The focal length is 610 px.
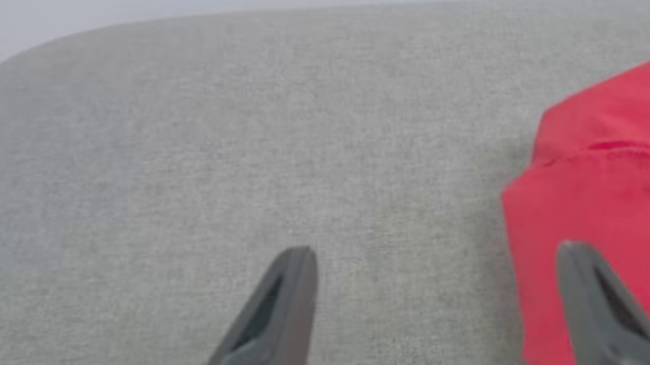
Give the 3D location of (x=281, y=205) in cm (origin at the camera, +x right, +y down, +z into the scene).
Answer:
(-1.9, 1.1, 28.9)

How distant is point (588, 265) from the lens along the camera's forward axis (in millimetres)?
88

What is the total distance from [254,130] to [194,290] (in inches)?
3.74

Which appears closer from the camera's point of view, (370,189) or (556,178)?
(556,178)

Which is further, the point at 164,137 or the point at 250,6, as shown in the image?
the point at 250,6

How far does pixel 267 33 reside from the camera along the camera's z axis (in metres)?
0.390

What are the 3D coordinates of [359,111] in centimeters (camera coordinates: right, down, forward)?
(1.8, -3.7, 32.4)

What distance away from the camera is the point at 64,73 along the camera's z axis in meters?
0.400

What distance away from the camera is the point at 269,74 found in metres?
0.360

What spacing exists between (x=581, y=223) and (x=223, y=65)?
250mm

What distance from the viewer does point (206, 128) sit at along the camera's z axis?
13.26 inches

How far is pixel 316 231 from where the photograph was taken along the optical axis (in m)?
0.275

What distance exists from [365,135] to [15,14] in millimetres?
393

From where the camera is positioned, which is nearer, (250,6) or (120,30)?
(120,30)

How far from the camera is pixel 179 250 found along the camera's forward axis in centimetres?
28.5

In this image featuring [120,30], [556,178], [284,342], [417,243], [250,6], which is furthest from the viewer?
[250,6]

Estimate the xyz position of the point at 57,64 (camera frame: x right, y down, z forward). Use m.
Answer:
(-0.162, -0.073, 0.408)

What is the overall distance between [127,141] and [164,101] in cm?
3.2

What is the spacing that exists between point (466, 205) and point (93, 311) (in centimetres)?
16.3

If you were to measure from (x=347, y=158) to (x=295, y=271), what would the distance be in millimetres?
206

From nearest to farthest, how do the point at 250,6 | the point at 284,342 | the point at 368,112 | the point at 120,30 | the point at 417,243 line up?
the point at 284,342 → the point at 417,243 → the point at 368,112 → the point at 120,30 → the point at 250,6

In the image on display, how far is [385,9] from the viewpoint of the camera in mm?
388

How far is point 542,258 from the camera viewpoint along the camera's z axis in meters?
0.189
